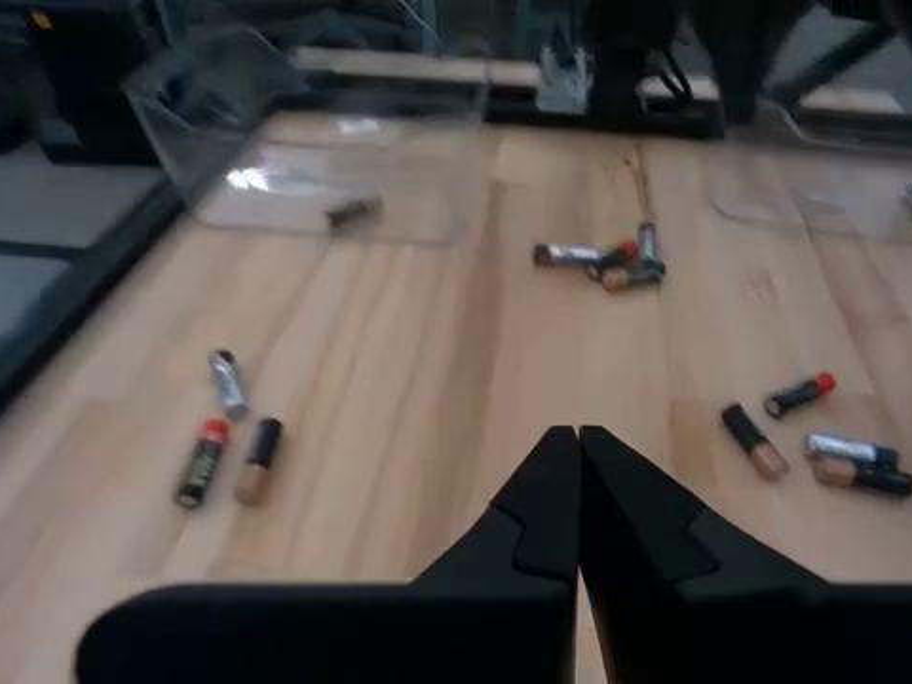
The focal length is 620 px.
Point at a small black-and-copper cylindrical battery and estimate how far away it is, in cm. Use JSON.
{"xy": [766, 458], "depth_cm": 33.6}
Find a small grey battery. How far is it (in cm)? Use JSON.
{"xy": [227, 373], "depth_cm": 36.4}
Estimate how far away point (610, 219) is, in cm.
52.9
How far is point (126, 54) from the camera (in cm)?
196.2
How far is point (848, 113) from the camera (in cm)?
67.5
